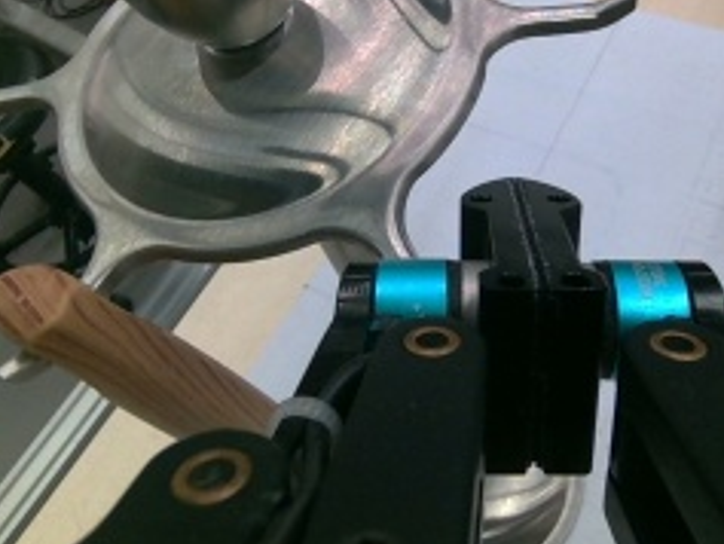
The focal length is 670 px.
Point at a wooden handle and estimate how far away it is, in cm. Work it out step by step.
Position in the image: (145, 368)
Endpoints: (106, 395), (147, 326)
Span in the image = √((147 − 106)² + (395 − 326)²) = 80 px
True span ≈ 1.8 cm
Depth = focal length × true span ÷ span in the image = 670 × 1.8 ÷ 80 = 15.1 cm
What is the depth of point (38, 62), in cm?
105.6
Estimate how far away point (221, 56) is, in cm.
12.1
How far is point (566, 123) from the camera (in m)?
0.599
